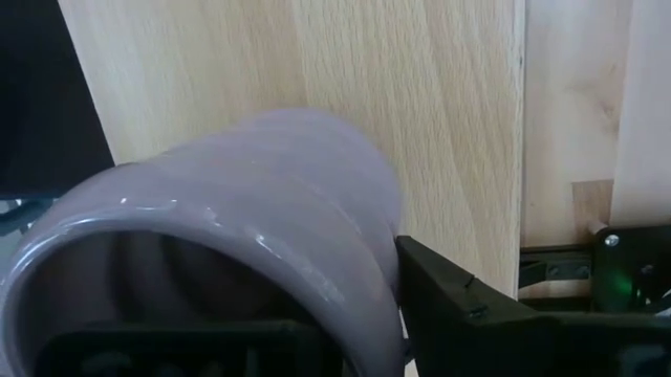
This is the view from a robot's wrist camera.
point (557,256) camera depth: 0.290 meters
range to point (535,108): 0.268 meters
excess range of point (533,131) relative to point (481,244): 0.117 meters
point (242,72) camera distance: 0.149 meters
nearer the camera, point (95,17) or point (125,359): point (125,359)
